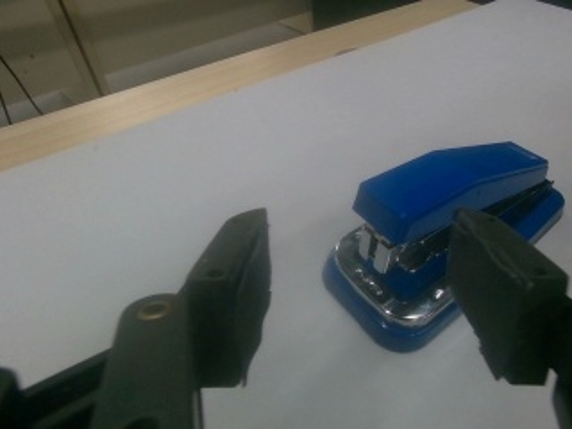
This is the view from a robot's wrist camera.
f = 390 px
How much more distant than the spot at (111, 329) is the spot at (8, 122)? Answer in a sentence.
=> The additional distance from the camera to the spot at (8, 122), beyond the spot at (111, 329), is 993 mm.
How much more distant than the spot at (254, 61) is the spot at (111, 22)? Answer in a sentence.
=> The additional distance from the camera to the spot at (111, 22), beyond the spot at (254, 61), is 842 mm.
How much more distant than the spot at (526, 210) is the spot at (458, 88)? Answer in a sentence.
=> The additional distance from the camera to the spot at (458, 88), beyond the spot at (526, 210), is 115 mm.
Let me know the depth of the spot at (27, 25). Answer in a sentence.
=> Judging by eye, the spot at (27, 25) is 1110 mm from the camera.
Straight-line distance, the spot at (458, 88) to the spot at (27, 25)? Answer in a sentence.
=> The actual distance between the spot at (458, 88) and the spot at (27, 25) is close to 1230 mm.
How far apart are the spot at (111, 22) and the spot at (111, 329) in real space, point to point? Answer in a sentence.
=> The straight-line distance between the spot at (111, 22) and the spot at (111, 329) is 1327 mm.
